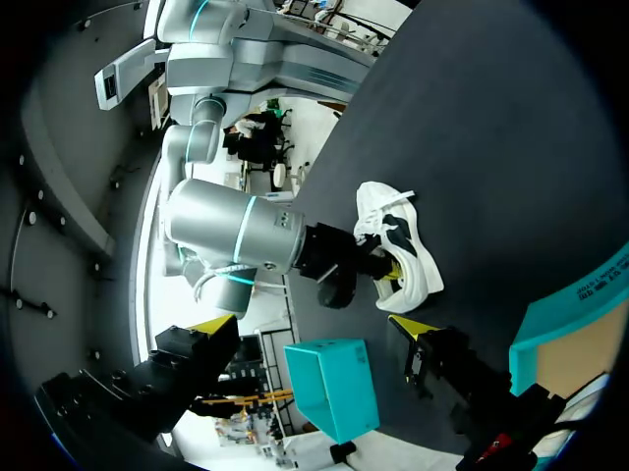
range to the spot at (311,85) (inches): 27.9
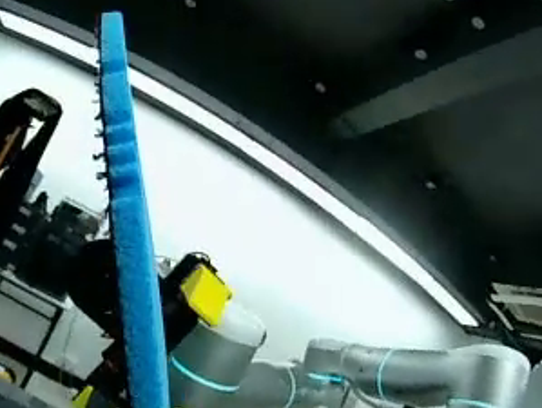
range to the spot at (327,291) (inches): 146.4
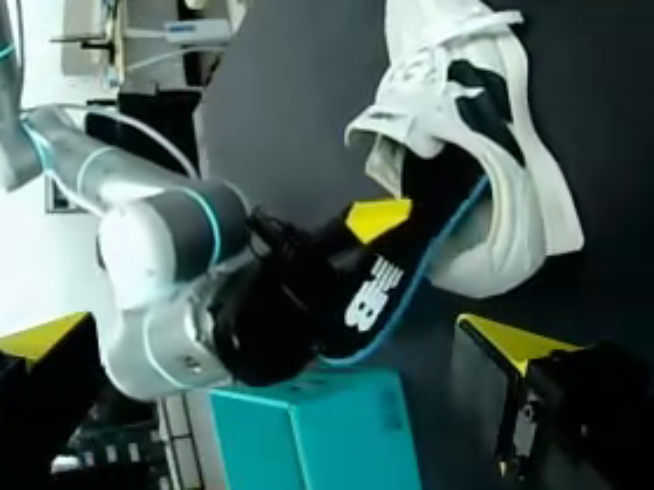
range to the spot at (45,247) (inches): 115.0
